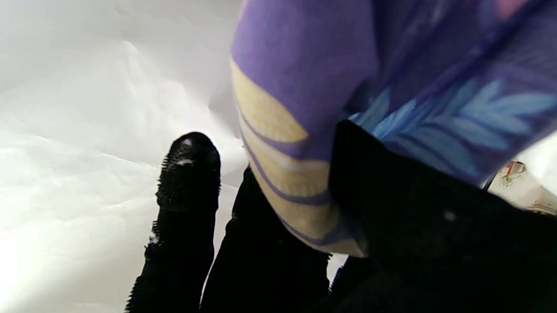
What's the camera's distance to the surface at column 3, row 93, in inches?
15.5 in.

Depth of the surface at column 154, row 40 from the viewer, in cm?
47.4 cm.

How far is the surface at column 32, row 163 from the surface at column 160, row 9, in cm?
36.9 cm.

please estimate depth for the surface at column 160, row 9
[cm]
46.6 cm.

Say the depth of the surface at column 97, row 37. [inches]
16.8 in.

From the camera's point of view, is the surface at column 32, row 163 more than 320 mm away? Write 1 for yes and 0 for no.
1

